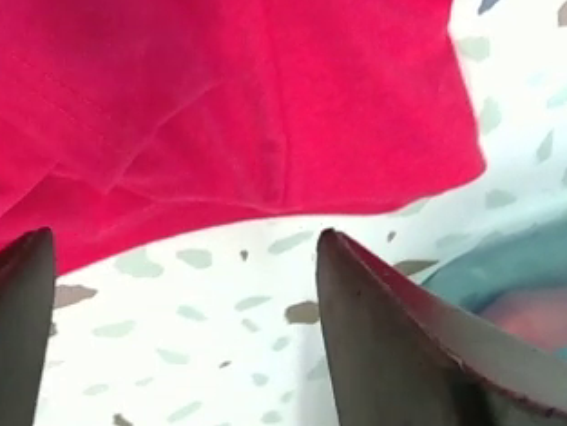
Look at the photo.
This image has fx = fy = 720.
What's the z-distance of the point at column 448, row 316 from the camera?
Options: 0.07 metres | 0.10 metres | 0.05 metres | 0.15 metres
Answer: 0.10 metres
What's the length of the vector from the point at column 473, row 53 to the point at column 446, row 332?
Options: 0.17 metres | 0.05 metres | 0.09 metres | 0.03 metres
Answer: 0.17 metres
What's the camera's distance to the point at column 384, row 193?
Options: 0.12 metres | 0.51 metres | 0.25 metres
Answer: 0.25 metres
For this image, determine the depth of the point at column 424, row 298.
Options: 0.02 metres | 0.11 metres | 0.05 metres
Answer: 0.11 metres
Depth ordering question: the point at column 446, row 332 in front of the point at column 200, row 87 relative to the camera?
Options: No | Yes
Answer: Yes
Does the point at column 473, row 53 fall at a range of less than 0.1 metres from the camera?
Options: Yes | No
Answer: No
